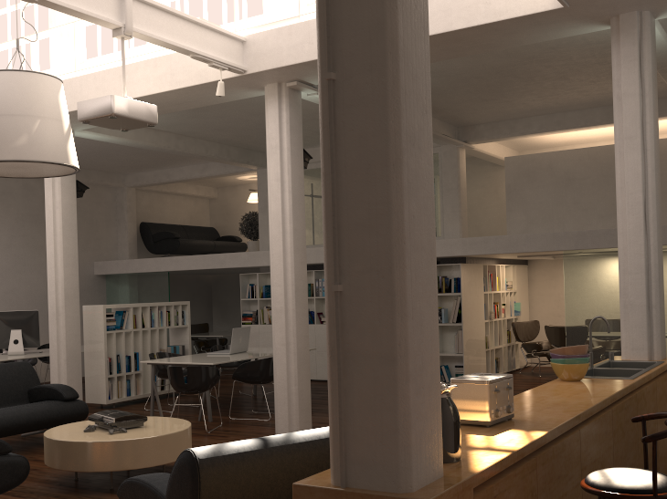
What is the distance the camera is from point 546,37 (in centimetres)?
994

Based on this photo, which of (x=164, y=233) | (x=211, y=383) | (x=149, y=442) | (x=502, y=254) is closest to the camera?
(x=149, y=442)

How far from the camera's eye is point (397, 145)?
3.53 meters

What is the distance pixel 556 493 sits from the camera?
4915 mm

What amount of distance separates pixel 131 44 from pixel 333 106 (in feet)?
35.8

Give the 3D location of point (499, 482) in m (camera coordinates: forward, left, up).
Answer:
(4.06, -0.84, -1.17)

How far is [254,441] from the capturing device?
500 centimetres

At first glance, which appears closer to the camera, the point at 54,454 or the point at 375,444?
the point at 375,444

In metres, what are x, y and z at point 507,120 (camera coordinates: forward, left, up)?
(16.46, -3.47, 2.57)

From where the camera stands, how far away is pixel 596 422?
5.83 m

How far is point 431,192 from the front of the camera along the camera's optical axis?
379 cm

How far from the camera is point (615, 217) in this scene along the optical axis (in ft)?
52.1

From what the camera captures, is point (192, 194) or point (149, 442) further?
point (192, 194)

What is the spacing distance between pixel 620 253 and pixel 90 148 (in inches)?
486

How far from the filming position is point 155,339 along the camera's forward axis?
15.6 meters

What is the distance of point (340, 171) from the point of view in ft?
12.0

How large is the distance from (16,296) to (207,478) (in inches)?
623

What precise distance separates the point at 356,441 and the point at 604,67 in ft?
34.8

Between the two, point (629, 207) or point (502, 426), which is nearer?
point (502, 426)

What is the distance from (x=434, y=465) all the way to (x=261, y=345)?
15.3 m

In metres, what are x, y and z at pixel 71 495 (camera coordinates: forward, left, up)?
(8.21, 2.71, -2.56)

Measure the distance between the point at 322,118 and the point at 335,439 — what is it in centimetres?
146

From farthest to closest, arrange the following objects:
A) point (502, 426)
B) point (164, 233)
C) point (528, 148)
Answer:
point (164, 233) > point (528, 148) > point (502, 426)
